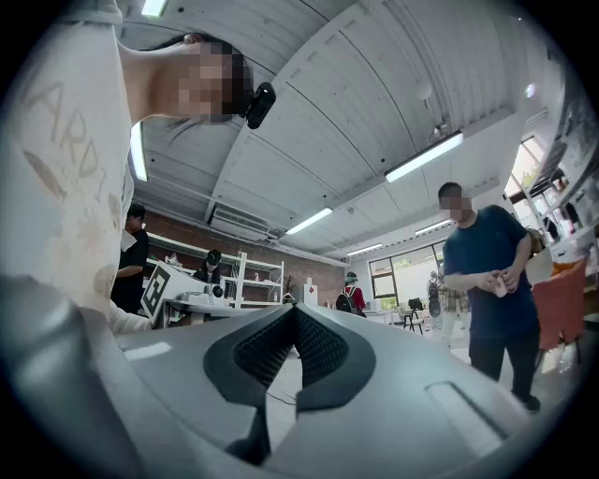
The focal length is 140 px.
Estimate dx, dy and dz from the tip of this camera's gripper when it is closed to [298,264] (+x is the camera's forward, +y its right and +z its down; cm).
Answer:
(454.4, -0.2, 88.3)

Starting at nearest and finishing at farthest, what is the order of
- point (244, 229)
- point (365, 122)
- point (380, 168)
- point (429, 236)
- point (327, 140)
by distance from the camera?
point (365, 122) → point (327, 140) → point (380, 168) → point (244, 229) → point (429, 236)

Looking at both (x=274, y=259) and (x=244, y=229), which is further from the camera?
(x=274, y=259)

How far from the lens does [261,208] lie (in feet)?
9.558

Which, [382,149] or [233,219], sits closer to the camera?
[382,149]

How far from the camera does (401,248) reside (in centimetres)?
455.8

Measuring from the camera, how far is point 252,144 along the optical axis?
1614mm

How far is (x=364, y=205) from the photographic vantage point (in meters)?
2.788

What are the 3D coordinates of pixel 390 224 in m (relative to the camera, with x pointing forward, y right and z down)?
(3.418, 2.483, -0.300)

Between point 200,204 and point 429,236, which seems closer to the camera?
point 200,204

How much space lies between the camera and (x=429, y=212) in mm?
2699

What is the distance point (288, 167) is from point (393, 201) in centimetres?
224.9

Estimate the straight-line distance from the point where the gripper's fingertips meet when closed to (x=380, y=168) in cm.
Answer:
247.1

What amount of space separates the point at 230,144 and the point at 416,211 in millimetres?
4065

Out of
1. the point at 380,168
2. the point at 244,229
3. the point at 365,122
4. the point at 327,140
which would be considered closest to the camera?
the point at 365,122

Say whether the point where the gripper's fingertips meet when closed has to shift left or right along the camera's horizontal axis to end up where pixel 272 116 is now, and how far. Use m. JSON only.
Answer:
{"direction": "left", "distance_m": 0.278}

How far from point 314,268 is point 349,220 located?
2.443 metres

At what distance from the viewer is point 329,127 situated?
4.656 ft

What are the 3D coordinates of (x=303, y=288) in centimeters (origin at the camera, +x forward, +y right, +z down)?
(371.8, 14.5, 142.8)

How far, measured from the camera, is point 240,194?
2.486 m

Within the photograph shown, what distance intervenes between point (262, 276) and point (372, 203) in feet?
10.464

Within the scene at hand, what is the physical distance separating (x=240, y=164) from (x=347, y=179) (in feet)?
5.576

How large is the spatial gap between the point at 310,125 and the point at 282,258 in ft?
11.688

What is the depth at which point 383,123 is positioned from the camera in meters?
1.281

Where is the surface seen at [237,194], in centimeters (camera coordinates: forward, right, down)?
(248.6, -114.5, -79.0)

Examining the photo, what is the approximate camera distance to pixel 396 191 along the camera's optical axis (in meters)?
2.333

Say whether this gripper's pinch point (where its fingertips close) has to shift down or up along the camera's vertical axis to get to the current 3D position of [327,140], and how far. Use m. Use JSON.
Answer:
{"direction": "up", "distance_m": 1.263}
